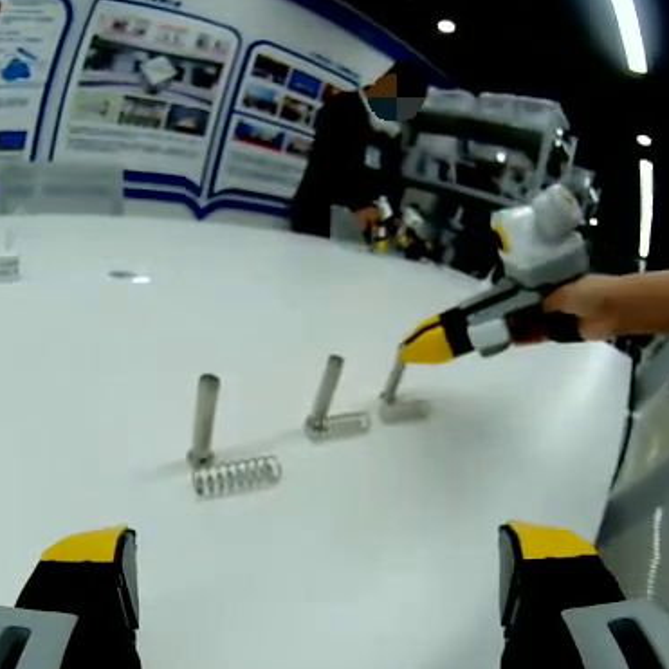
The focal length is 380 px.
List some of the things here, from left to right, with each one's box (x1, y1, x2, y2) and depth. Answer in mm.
- metal rod: [188, 373, 220, 467], 217 mm
- metal spring: [191, 454, 283, 498], 205 mm
- blue white poster board: [213, 43, 352, 198], 2212 mm
- metal rod: [307, 355, 344, 426], 267 mm
- metal spring: [307, 411, 371, 440], 294 mm

